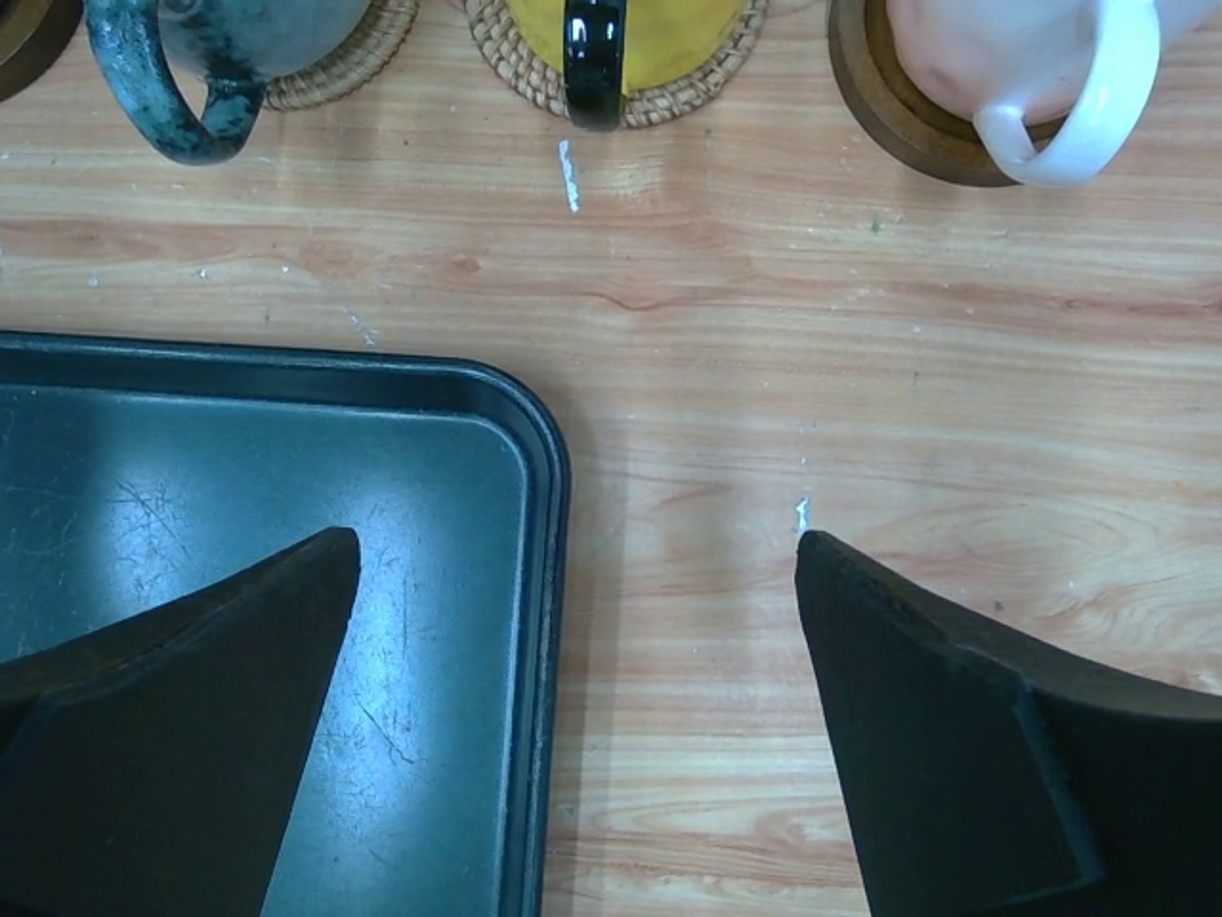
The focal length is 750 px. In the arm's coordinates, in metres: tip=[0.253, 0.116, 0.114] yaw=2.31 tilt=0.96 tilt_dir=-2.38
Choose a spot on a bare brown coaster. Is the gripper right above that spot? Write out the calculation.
Bare brown coaster: pixel (531, 77)
Going straight down, the gripper lands at: (592, 539)
Offset right in the image ≈ -0.023 m
Offset up in the image ≈ 0.159 m
Image right, in the arm's axes = (cos(yaw), sin(yaw)) = (cos(2.31), sin(2.31)) = (-0.674, 0.739)
Image up, in the arm's axes = (-sin(yaw), cos(yaw)) = (-0.739, -0.674)
Move = offset right * image right + offset up * image up = -0.023 * (-0.674, 0.739) + 0.159 * (-0.739, -0.674) = (-0.102, -0.124) m
Goal = tip + move = (0.253, 0.116) + (-0.102, -0.124) = (0.151, -0.008) m
Length of the move = sqrt((-0.102)^2 + (-0.124)^2) = 0.161 m
Lined up (within 0.02 m)? 0.161 >= 0.02, so no
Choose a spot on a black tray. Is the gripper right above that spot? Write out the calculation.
Black tray: pixel (163, 467)
Going straight down, the gripper lands at: (592, 539)
Offset right in the image ≈ -0.148 m
Offset up in the image ≈ 0.023 m
Image right, in the arm's axes = (cos(yaw), sin(yaw)) = (cos(2.31), sin(2.31)) = (-0.674, 0.739)
Image up, in the arm's axes = (-sin(yaw), cos(yaw)) = (-0.739, -0.674)
Move = offset right * image right + offset up * image up = -0.148 * (-0.674, 0.739) + 0.023 * (-0.739, -0.674) = (0.083, -0.125) m
Goal = tip + move = (0.253, 0.116) + (0.083, -0.125) = (0.336, -0.009) m
Length of the move = sqrt(0.083^2 + (-0.125)^2) = 0.150 m
Lined up (within 0.02 m)? 0.150 >= 0.02, so no
